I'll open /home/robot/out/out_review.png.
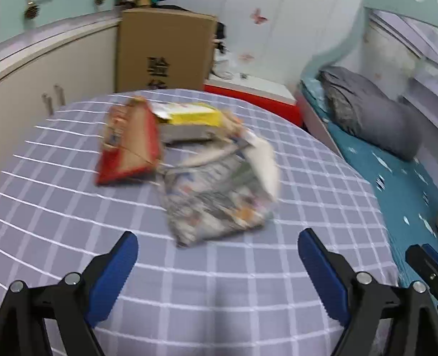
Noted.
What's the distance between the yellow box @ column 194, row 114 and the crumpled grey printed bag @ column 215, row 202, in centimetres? around 12.4 cm
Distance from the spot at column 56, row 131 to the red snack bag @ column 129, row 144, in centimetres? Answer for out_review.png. around 16.7 cm
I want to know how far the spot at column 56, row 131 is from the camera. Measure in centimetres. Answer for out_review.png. around 27.0 cm
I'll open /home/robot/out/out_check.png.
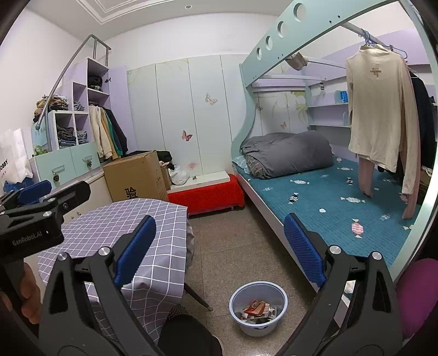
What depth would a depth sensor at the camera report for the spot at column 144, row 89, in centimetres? around 171.8 cm
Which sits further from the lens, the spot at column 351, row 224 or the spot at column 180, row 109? the spot at column 180, row 109
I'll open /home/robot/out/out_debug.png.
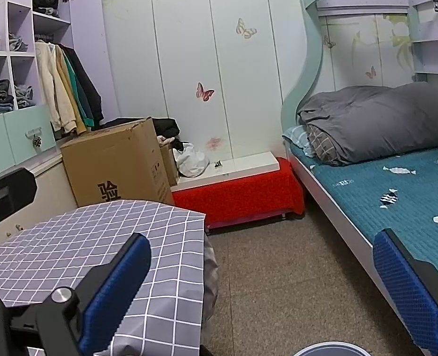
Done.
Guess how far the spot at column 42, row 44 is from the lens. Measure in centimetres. around 132.2 cm
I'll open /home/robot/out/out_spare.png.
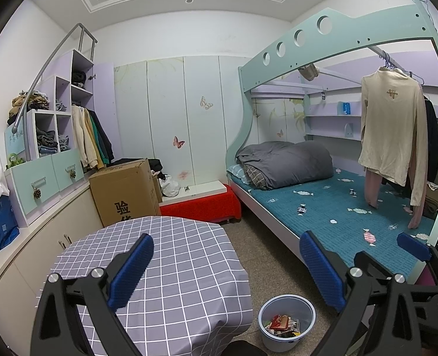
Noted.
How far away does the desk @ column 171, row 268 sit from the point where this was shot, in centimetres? around 37.6 cm
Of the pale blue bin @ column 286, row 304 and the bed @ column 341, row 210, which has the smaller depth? the pale blue bin
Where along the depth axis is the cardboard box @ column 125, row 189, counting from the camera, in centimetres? around 115.9 cm
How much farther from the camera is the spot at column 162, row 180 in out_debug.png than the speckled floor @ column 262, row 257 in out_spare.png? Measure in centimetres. 26.0 cm
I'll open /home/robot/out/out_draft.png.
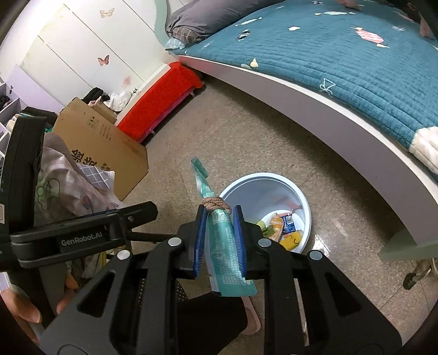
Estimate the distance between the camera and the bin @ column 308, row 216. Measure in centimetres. around 29.3 cm
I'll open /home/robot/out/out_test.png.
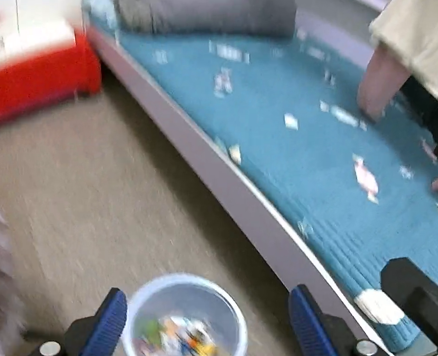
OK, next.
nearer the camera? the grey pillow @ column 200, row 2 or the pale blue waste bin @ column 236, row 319 the pale blue waste bin
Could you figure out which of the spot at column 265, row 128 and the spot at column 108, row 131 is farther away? the spot at column 108, row 131
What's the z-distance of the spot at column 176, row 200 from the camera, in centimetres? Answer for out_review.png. around 22.5 cm
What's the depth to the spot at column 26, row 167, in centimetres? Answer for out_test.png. around 101.4 cm
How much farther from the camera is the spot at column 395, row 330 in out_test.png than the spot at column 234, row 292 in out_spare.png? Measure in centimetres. 7.5 cm
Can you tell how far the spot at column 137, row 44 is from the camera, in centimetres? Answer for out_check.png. around 154.8 cm
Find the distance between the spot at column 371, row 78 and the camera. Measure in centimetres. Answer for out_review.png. around 152.7 cm
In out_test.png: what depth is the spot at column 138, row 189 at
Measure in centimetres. around 105.0 cm
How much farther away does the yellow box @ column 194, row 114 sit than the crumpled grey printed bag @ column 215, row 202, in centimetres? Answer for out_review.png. around 5.3 cm
